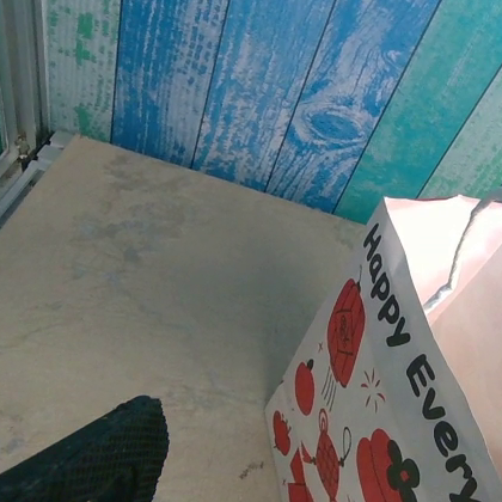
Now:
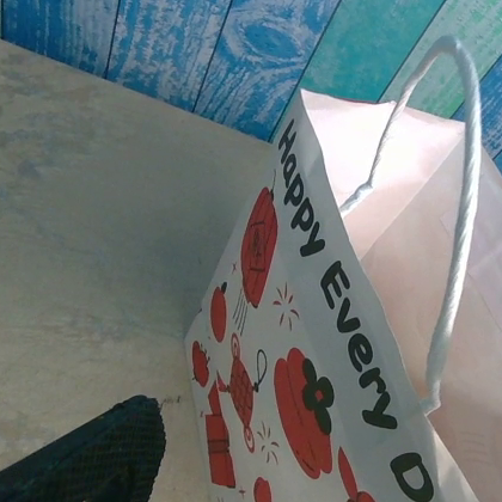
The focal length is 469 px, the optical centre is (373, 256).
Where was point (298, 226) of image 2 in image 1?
[384, 318]
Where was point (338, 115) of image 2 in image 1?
[409, 210]
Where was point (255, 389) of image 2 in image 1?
[340, 463]
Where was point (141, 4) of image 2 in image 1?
[223, 105]
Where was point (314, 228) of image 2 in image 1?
[400, 322]
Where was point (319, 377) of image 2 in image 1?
[405, 458]
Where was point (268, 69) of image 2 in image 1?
[332, 150]
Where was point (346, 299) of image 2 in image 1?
[431, 389]
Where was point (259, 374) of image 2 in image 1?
[345, 450]
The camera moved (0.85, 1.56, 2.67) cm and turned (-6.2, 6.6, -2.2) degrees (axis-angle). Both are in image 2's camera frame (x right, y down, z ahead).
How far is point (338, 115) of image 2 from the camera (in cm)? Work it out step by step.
Same point in image 1: (409, 210)
Lens distortion: small
Without the rotation = (409, 210) rotated by (6.2, -6.6, 2.2) degrees = (358, 159)
Disparity in y = 159 − 115 = 44 px
Pixels from centre = 159 − 256 = -97 px
Depth = (focal length × move down − pixels from centre × move ahead) / disparity = (469 × 1.56 − (-97) × 2.67) / 44 = (731.64 − (-258.99)) / 44 = 990.63 / 44 = 22.5 cm
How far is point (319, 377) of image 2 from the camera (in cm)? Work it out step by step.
Same point in image 1: (405, 458)
Lens distortion: small
Without the rotation = (405, 458) rotated by (6.2, -6.6, 2.2) degrees = (344, 400)
Disparity in x = 344 − 319 = 25 px
Pixels from centre = 344 − 373 = -29 px
Depth = (focal length × move right − pixels from centre × move ahead) / disparity = (469 × 0.85 − (-29) × 2.67) / 25 = (398.65 − (-77.43)) / 25 = 476.08 / 25 = 19.0 cm
